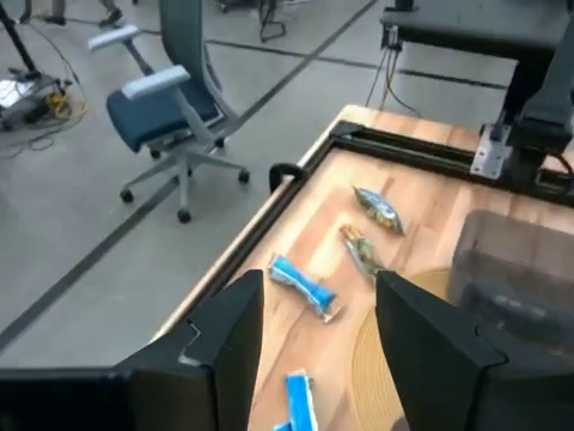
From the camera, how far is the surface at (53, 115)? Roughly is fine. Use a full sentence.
Along the camera's viewing axis, the surface at (53, 115) is 279 cm out.
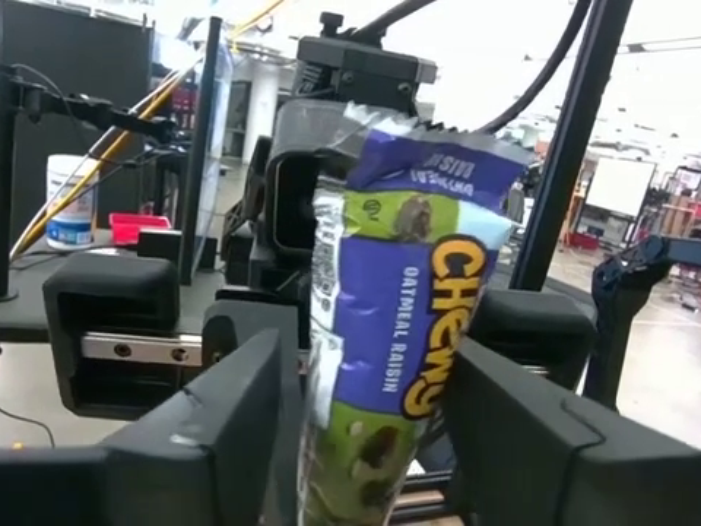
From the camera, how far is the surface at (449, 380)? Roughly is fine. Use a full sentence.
Along the camera's viewing axis, the surface at (449, 380) is 9 cm out.
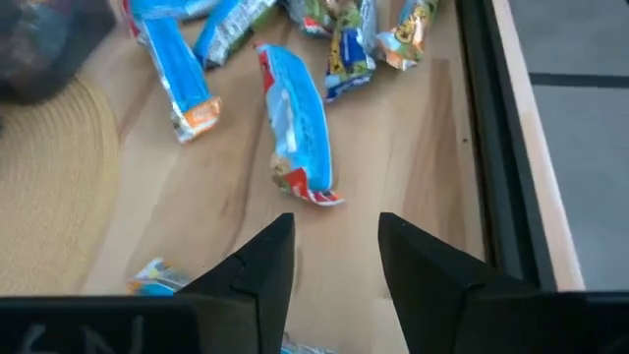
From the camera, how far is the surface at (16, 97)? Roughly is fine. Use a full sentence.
Along the camera's viewing axis, the surface at (16, 97) is 24 cm out.
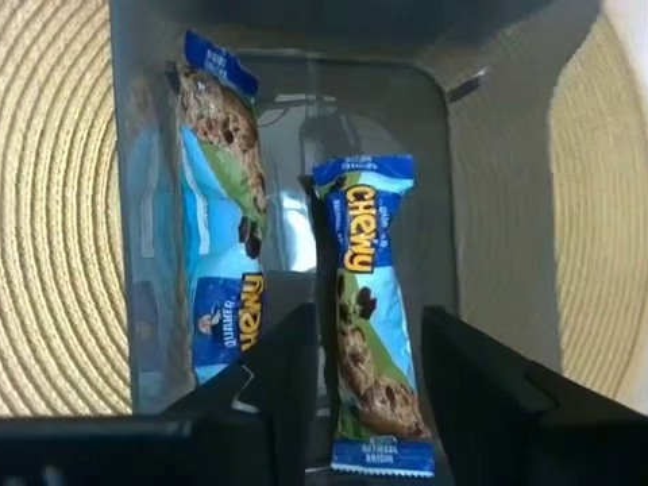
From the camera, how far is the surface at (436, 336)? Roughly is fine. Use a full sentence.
Along the camera's viewing axis, the surface at (436, 336) is 9 cm out.
